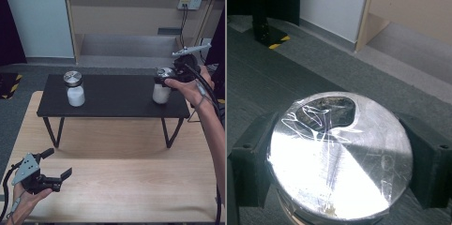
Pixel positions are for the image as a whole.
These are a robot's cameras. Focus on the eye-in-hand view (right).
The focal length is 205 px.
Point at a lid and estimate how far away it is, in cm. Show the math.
Location: (339, 155)
Endpoints: (266, 158), (412, 158)
Apparent span = 412 − 266 = 146 px
Real span ≈ 5.8 cm
Distance = focal length × real span / apparent span = 205 × 5.8 / 146 = 8.1 cm
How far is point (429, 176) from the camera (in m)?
0.078
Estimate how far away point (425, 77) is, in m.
1.691
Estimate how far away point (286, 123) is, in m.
0.090
